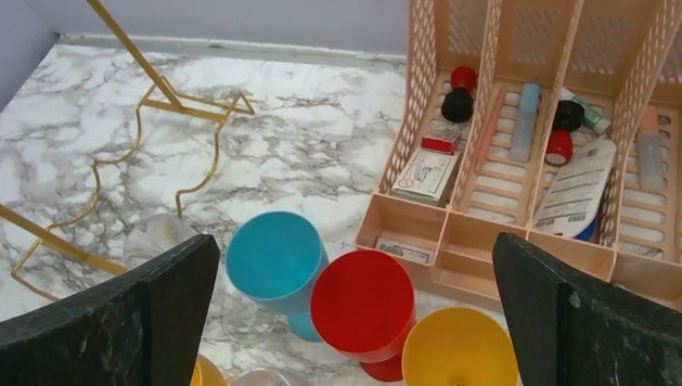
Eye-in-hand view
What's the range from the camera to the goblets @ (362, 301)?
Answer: 40.7 cm
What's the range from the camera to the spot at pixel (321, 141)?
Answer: 66.4 cm
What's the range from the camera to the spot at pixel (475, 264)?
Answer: 48.2 cm
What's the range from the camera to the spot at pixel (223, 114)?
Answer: 69.0 cm
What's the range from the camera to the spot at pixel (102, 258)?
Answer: 58.3 cm
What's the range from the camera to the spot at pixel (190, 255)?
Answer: 13.0 cm
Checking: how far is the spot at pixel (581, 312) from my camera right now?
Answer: 8.4 cm
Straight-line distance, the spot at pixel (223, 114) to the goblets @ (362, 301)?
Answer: 39.8 cm
